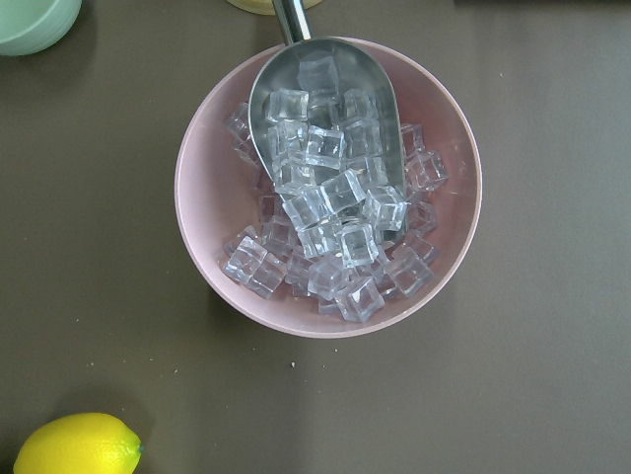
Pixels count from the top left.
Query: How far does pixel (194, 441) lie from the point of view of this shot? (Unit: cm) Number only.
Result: 37.5
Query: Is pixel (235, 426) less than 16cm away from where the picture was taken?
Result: No.
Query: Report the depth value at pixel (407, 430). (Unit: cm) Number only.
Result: 36.7
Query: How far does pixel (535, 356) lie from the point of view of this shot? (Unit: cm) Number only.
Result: 36.8
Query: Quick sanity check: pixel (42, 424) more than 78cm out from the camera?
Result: No.
